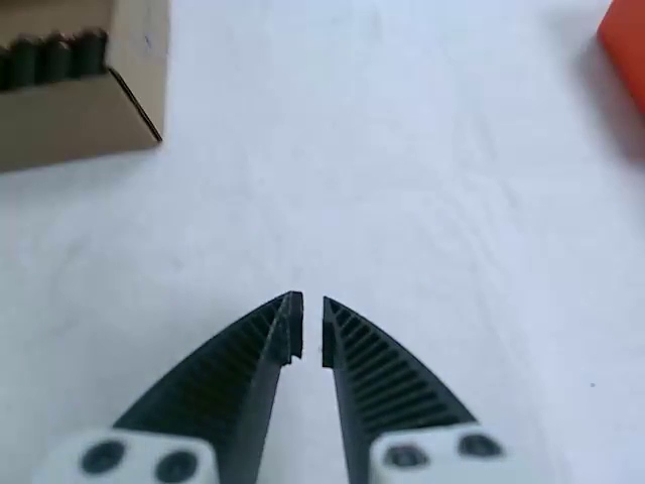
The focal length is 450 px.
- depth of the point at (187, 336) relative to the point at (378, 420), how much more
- 103 mm
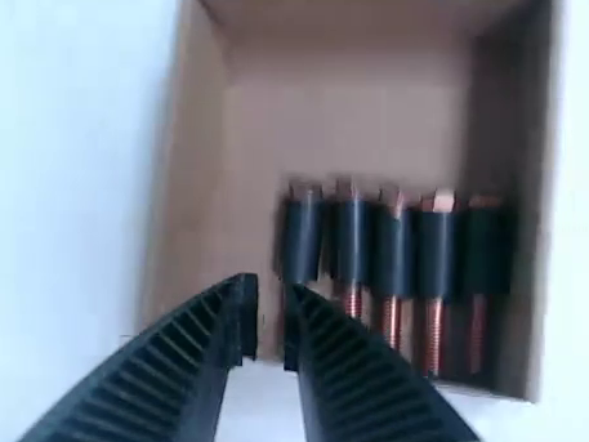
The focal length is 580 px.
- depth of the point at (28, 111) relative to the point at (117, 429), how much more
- 236 mm
